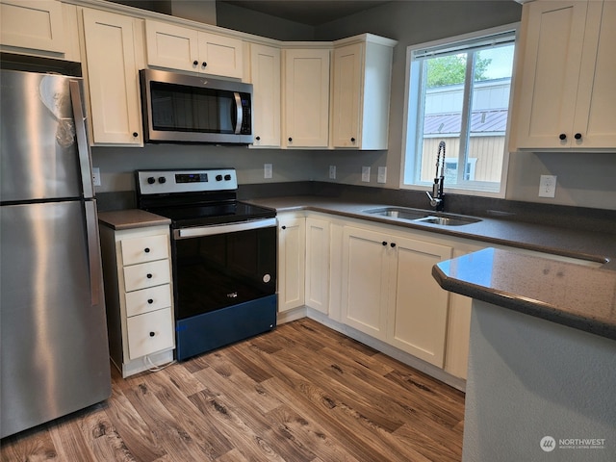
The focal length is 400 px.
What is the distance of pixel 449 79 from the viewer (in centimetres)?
279

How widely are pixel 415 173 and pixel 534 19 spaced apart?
128 centimetres

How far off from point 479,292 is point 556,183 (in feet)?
5.72

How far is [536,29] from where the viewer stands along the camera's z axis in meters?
1.95

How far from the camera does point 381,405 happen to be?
2.11 meters

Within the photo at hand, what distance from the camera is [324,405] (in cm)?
211

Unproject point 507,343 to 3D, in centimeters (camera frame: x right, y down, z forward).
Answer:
(47, 26, 94)

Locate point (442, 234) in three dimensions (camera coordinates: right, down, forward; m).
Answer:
(0.73, 0.02, 2.15)

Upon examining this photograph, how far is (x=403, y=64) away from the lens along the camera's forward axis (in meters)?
2.94

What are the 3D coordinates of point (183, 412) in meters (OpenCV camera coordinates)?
(-0.64, 0.93, 2.04)

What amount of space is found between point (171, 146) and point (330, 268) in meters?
1.45

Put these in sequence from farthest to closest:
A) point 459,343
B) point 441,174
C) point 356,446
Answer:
point 441,174
point 459,343
point 356,446

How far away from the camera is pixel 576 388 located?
833mm

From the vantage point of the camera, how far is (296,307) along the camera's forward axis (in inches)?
123

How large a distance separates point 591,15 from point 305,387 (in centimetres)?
231

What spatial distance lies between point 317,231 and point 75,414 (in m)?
1.81

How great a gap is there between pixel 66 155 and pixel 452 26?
244cm

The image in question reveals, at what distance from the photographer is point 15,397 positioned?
180cm

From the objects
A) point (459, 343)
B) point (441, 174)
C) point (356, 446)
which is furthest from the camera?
point (441, 174)

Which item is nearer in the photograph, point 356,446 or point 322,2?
point 356,446

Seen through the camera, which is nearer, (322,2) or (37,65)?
(37,65)

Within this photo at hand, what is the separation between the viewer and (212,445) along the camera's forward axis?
1.82 m

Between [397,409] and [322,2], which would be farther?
[322,2]
